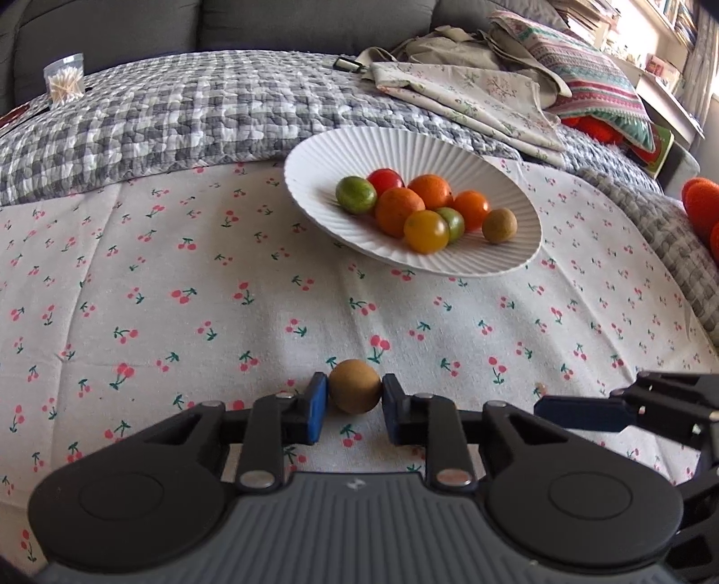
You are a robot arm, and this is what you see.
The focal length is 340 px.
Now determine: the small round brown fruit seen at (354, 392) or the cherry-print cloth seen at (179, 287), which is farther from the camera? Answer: the cherry-print cloth
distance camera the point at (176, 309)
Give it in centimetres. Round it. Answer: 19 centimetres
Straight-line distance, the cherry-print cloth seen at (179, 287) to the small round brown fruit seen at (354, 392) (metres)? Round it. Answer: 0.14 metres
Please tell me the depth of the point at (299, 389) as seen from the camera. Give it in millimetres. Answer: 169 millimetres
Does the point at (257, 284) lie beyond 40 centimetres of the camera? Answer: no
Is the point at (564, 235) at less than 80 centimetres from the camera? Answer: yes
